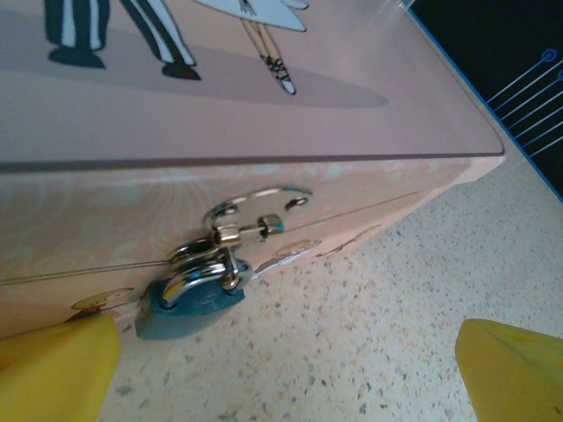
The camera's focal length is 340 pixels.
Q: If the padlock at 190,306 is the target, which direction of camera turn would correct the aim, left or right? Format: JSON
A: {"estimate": "left"}
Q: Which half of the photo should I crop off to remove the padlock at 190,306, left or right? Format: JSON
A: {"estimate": "left"}
